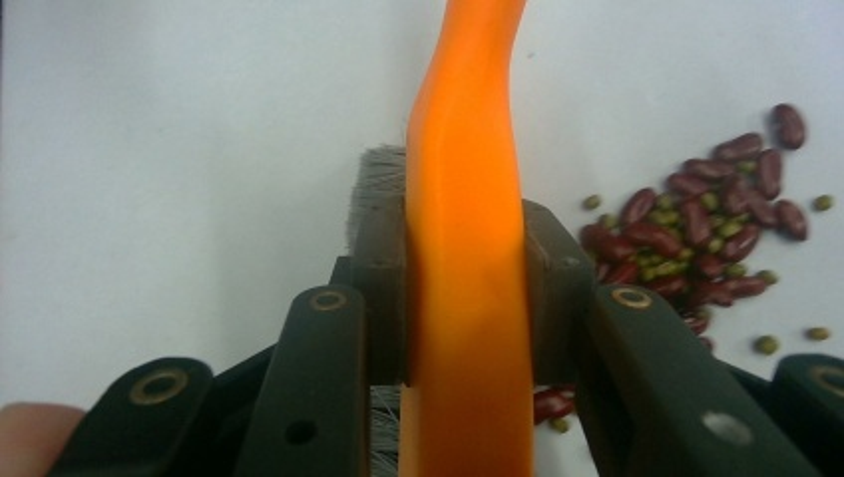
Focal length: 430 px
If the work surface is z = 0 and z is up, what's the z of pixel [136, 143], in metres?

~0.000 meters

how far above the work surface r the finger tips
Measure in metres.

~0.026 meters

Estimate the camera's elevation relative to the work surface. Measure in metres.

~0.137 meters

